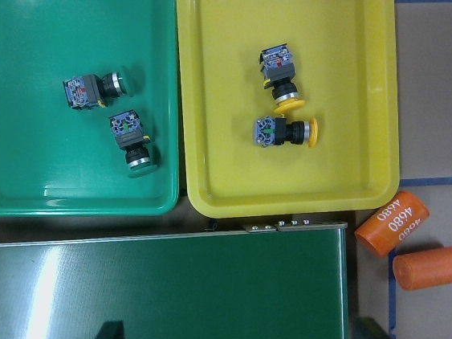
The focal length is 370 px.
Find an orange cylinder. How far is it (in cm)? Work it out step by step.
Position in the image: (401, 216)
Opposite edges: (366, 246), (419, 199)
Span in pixels = sqrt((419 - 366)**2 + (246 - 199)**2) = 71 px
Real span ~ 9.0 cm
Depth = focal length * real span / span in pixels = 370 * 9.0 / 71 = 46.9 cm
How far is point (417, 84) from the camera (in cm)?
48.6
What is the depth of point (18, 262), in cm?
41.5
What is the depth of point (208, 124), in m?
0.48
